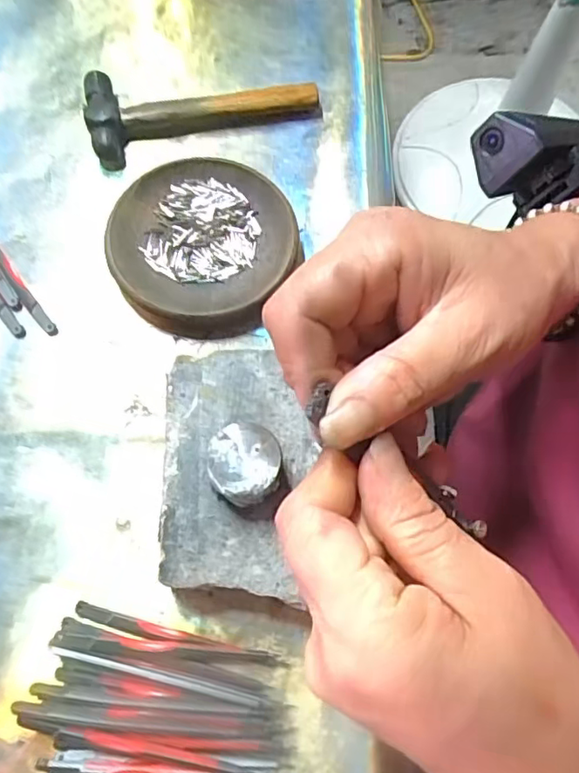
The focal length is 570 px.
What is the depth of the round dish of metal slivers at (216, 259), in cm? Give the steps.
Edges: (104, 251), (304, 252)
Real size parallel to the image plane ≈ 12.3 cm
Size in pixels = √((304 - 104)² + (252 - 251)²) = 200 px
Depth = focal length × real size / size in pixels = 570 × 12.3 / 200 = 35.1 cm
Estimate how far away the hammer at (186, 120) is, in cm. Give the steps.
Edges: (85, 102), (319, 113)
Real size parallel to the image plane ≈ 16.0 cm
Size in pixels = √((319 - 85)² + (113 - 102)²) = 234 px
Depth = focal length × real size / size in pixels = 570 × 16.0 / 234 = 39.0 cm
